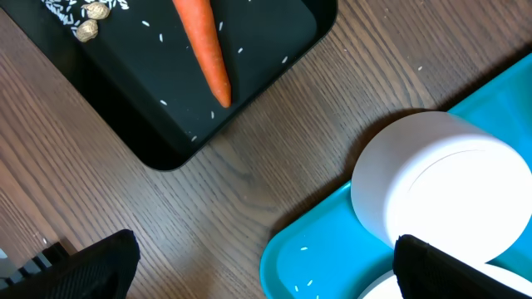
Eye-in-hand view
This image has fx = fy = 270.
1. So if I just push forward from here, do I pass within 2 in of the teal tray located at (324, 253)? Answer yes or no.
No.
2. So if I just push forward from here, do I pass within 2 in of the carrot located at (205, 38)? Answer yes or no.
No.
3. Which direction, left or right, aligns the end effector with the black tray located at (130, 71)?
Left.
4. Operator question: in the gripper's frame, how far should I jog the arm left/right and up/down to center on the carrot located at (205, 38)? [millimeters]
47 mm left / 58 mm up.
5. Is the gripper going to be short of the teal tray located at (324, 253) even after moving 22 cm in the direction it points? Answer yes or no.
No.
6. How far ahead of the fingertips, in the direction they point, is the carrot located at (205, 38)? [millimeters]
153 mm.
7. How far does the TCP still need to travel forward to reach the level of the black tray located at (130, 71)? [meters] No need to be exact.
0.17 m.
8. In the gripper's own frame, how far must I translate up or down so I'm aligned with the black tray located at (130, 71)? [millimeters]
31 mm up.
